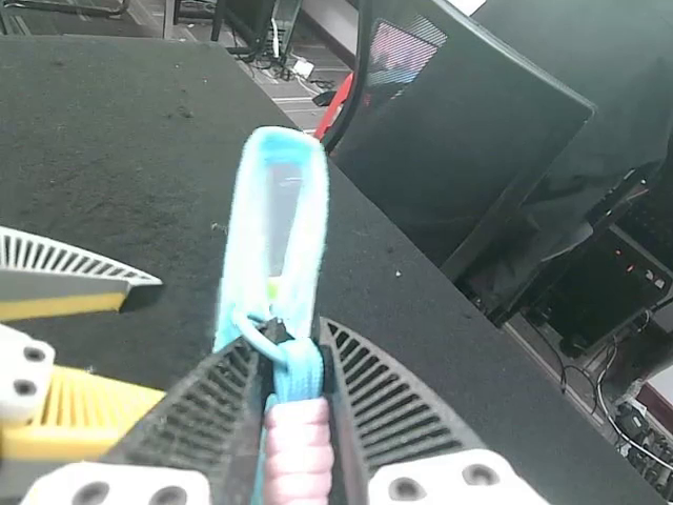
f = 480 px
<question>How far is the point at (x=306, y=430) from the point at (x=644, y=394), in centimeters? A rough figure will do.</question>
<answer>Around 179 cm.</answer>
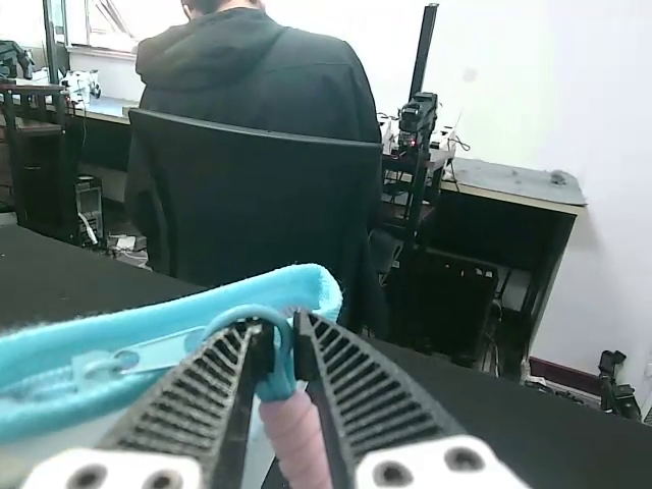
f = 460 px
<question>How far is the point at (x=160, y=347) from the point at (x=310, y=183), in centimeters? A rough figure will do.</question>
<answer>Around 66 cm.</answer>
